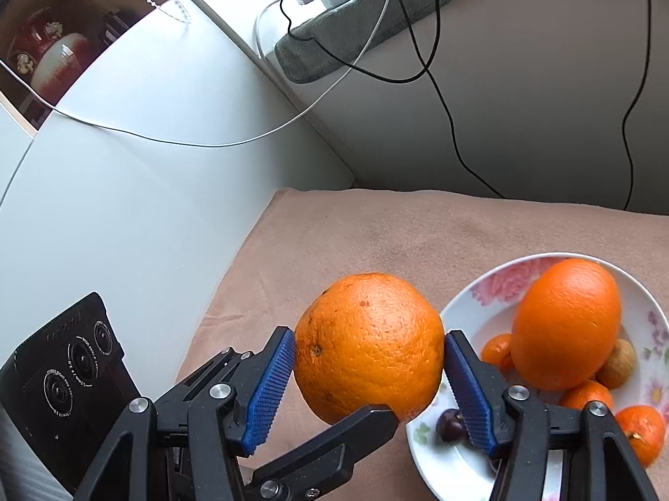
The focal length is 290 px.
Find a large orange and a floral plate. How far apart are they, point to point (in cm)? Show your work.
Large orange: pixel (369, 338), depth ~ 9.9 cm
Floral plate: pixel (457, 473), depth ~ 13.8 cm
Offset across the image ~ 11.8 cm
Depth offset = 13.8 - 9.9 = 3.9 cm
Distance = sqrt(offset across the image**2 + depth offset**2) = sqrt(11.8**2 + 3.9**2) = 12.4 cm
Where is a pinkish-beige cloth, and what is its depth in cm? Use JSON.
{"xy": [417, 226], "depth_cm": 27.8}
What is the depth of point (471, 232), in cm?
24.3
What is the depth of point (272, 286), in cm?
35.9
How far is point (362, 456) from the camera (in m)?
0.085
